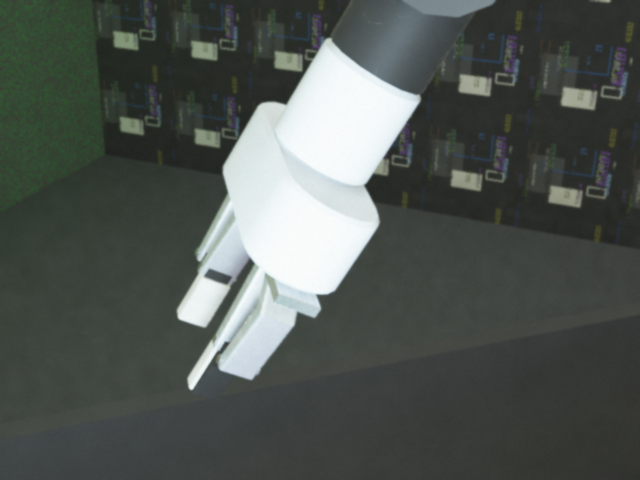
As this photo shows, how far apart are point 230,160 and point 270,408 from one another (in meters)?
0.341

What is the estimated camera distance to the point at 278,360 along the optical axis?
2635 mm

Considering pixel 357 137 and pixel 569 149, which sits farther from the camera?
pixel 569 149

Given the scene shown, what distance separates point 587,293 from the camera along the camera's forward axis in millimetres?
3019

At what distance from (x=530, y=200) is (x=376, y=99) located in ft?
10.095

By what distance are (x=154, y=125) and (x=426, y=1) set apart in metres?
3.612

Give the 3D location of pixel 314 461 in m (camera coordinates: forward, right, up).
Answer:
(0.812, -0.005, -0.188)

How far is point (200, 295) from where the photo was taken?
51.2 centimetres

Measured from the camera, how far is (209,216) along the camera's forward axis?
3506 mm

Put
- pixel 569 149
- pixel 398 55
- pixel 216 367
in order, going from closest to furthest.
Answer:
1. pixel 398 55
2. pixel 216 367
3. pixel 569 149

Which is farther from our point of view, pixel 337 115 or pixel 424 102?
pixel 424 102

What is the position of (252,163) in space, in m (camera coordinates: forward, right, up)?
(0.453, -0.032, 0.036)

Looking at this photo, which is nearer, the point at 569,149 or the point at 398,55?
the point at 398,55

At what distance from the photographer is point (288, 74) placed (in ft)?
11.751

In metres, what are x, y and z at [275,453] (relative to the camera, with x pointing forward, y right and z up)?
(0.793, -0.037, -0.177)

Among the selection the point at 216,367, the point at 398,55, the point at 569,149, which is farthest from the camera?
the point at 569,149

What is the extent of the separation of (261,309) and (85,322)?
8.115 ft

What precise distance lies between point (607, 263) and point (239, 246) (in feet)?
9.500

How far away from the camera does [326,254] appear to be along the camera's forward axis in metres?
0.416

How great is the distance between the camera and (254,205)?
432 mm

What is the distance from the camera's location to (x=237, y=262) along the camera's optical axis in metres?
0.508

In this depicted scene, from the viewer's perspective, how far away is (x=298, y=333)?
276.7 cm

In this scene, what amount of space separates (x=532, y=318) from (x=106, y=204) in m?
1.653
